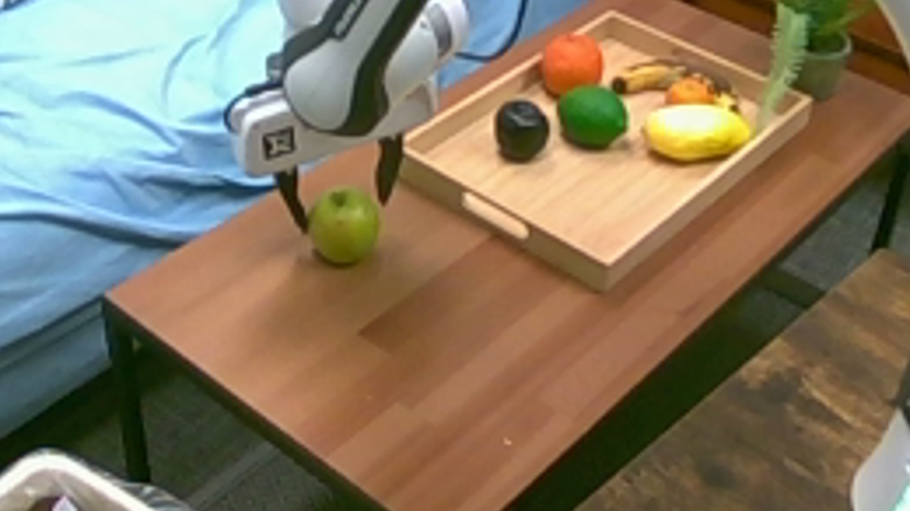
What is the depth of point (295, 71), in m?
1.12
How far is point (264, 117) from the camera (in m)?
1.26
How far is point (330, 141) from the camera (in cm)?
131.3
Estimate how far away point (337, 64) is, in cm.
108.6
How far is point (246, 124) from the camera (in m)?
1.26
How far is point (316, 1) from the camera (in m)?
1.18
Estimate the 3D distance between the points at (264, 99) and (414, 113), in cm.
15.4
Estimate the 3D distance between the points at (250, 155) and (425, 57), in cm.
23.0
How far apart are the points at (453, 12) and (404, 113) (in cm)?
19.2
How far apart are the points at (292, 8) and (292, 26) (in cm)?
2.1
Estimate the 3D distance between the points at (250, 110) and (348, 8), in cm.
23.8
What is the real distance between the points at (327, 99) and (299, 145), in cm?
20.3
